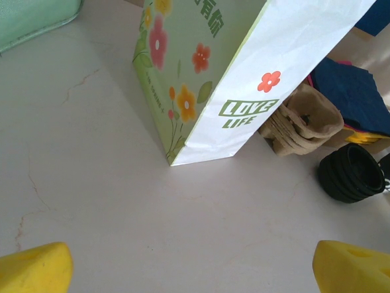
Relative to the gripper, the paper bag @ 240,79 is on the right.
To line up on the paper bag @ 240,79, the camera view shows the gripper should go up.
Counting only the direction the gripper points, the paper bag @ 240,79 is ahead of the jaw tips by 18.1cm.
